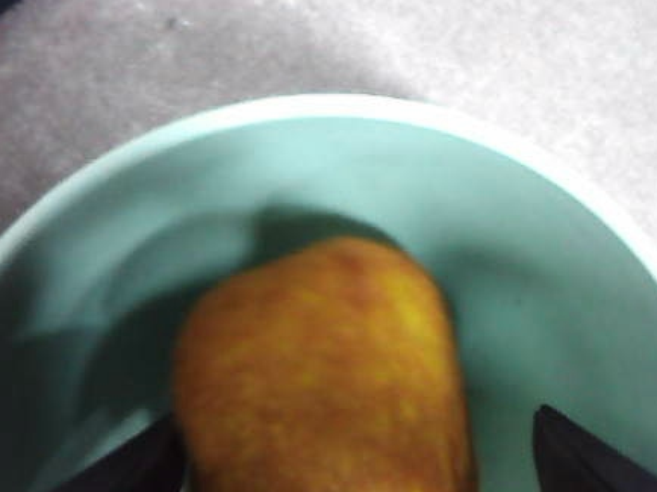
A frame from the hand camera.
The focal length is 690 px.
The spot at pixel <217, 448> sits 10.5 centimeters from the camera.
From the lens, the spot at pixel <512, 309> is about 13.9 centimeters away.
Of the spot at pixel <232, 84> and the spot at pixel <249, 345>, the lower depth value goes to the spot at pixel <249, 345>.
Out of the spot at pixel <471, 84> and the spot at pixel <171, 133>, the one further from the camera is the spot at pixel <471, 84>.
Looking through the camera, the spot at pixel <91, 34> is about 15.5 centimeters away.
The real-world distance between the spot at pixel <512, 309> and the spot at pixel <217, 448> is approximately 6.7 centimeters.
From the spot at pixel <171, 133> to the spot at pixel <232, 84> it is 6.0 centimeters.
